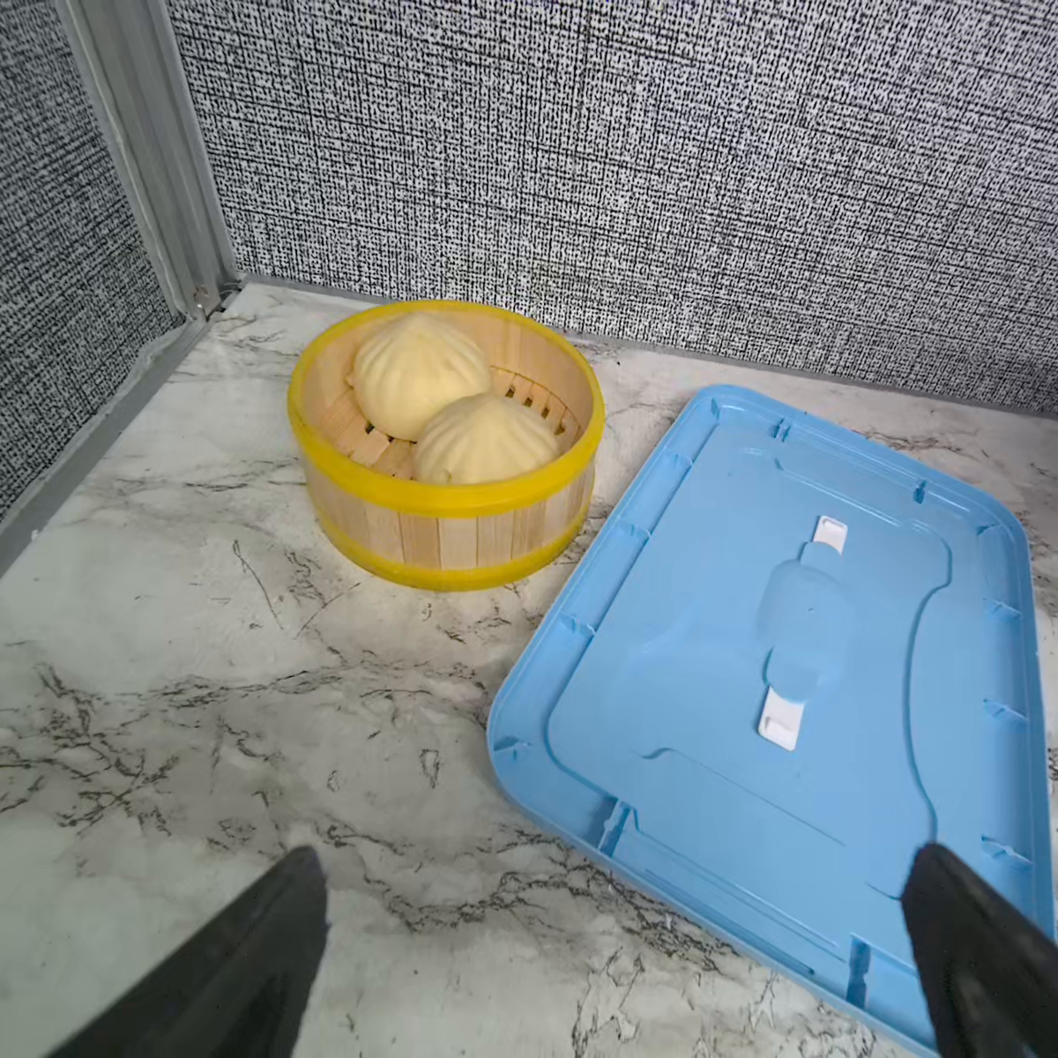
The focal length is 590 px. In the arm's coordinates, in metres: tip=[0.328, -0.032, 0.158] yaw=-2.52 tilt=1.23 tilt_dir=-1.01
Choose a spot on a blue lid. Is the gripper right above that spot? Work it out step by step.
Blue lid: at (795, 600)
Spot straight below the gripper: (531, 1023)
Offset right in the picture: about 0.135 m
Offset up in the picture: about 0.181 m
Picture right, in the arm's axes = (cos(yaw), sin(yaw)) = (cos(-2.52), sin(-2.52)) = (-0.813, -0.582)
Picture up, in the arm's axes = (-sin(yaw), cos(yaw)) = (0.582, -0.813)
Move = offset right * picture right + offset up * picture up = 0.135 * (-0.813, -0.582) + 0.181 * (0.582, -0.813) = (-0.004, -0.226) m
New position = tip + move = (0.328, -0.032) + (-0.004, -0.226) = (0.324, -0.258) m
Length of the move = sqrt((-0.004)^2 + (-0.226)^2) = 0.226 m
Lined up (within 0.02 m)? 0.226 >= 0.02, so no
